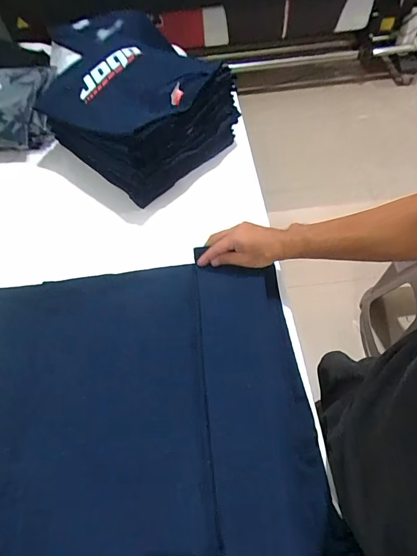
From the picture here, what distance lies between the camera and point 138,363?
597mm

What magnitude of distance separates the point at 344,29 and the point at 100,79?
6.521 feet

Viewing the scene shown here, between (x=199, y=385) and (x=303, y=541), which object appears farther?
(x=199, y=385)

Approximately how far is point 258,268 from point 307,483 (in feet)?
1.093

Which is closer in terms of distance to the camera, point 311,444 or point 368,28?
point 311,444

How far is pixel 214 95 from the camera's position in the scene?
75.0 centimetres

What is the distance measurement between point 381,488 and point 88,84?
2.758ft

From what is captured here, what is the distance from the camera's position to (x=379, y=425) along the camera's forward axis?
0.342 metres

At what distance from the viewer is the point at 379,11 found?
2.163m

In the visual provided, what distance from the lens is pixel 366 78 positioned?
2.407 m

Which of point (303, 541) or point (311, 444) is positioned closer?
point (303, 541)

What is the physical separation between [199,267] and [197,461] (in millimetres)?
313

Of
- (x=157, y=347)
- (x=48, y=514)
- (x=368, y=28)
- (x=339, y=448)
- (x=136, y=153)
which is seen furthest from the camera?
(x=368, y=28)

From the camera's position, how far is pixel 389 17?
221.2 cm

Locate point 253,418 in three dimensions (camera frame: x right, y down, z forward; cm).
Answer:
(6.8, 21.6, 54.0)

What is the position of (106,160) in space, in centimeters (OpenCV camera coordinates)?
(-21.1, -24.1, 76.0)

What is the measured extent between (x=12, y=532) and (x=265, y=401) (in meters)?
0.385

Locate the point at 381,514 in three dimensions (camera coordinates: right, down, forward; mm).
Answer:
(155, 212, 310)

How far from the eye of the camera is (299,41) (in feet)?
7.477

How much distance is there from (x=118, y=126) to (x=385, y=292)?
1.158 meters

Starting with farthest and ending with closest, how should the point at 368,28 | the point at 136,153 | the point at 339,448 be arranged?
the point at 368,28 → the point at 136,153 → the point at 339,448

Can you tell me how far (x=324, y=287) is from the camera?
65.69 inches

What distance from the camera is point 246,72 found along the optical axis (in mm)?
2215
